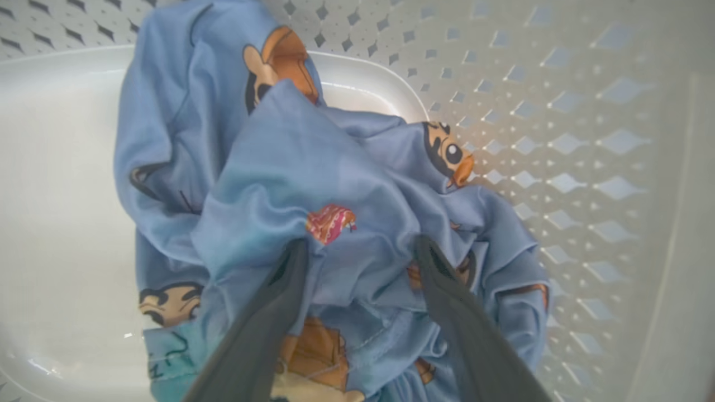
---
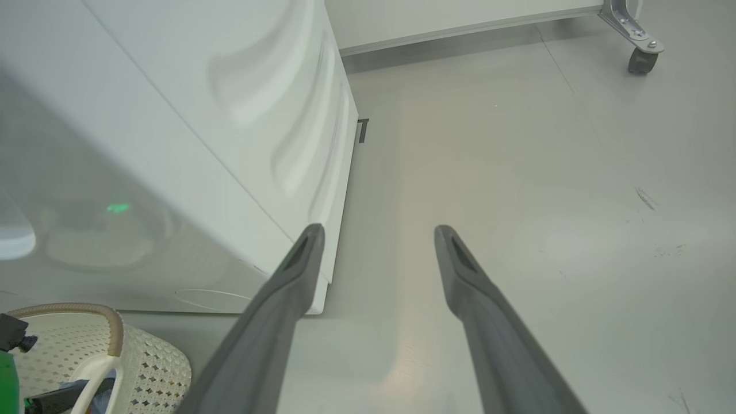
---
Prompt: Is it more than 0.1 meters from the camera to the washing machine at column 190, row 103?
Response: Yes.

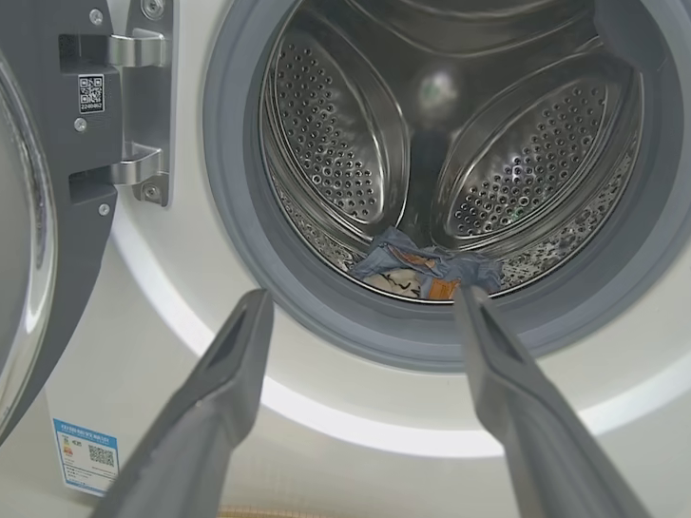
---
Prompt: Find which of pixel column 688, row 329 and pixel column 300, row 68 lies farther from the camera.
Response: Pixel column 300, row 68.

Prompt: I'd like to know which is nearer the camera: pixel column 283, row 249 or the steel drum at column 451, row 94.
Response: Pixel column 283, row 249.

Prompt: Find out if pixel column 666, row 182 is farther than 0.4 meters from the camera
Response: No.

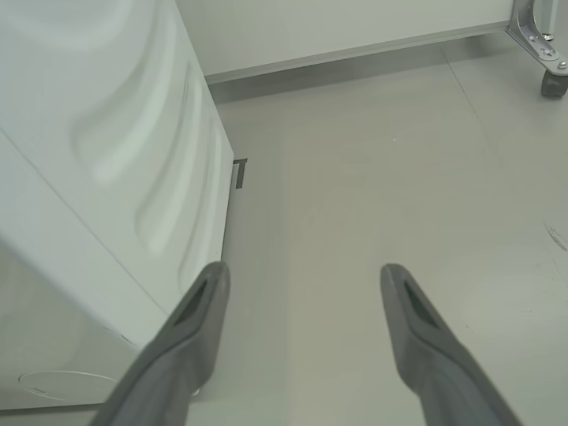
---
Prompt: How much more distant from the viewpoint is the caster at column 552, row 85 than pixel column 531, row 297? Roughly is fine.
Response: 0.22 meters.

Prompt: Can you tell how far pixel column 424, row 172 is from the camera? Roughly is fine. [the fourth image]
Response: 0.61 meters.

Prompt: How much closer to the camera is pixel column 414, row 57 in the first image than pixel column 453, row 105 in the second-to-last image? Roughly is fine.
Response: 0.37 meters.

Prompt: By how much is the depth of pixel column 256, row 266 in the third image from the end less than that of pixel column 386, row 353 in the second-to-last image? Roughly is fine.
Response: 0.08 meters.

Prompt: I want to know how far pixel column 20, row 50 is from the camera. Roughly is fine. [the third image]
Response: 0.18 meters.

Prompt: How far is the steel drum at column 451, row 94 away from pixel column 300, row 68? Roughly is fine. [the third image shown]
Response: 0.17 meters.

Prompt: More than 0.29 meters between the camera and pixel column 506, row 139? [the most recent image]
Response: Yes.

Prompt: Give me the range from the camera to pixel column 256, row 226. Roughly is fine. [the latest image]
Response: 0.60 meters.

